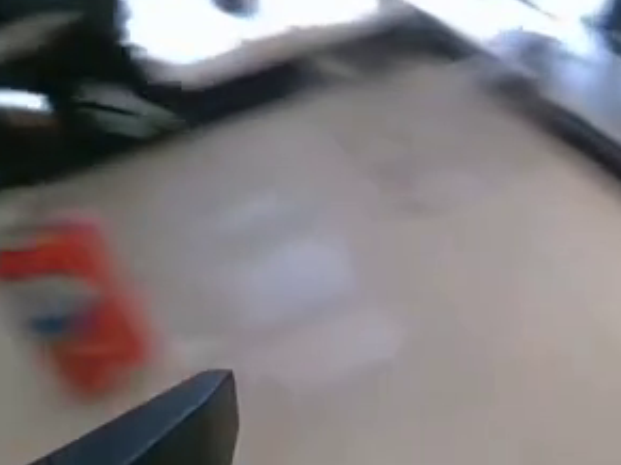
How wide is the red can @ (56, 274), so I know how far to open the claw?
~5.6 cm
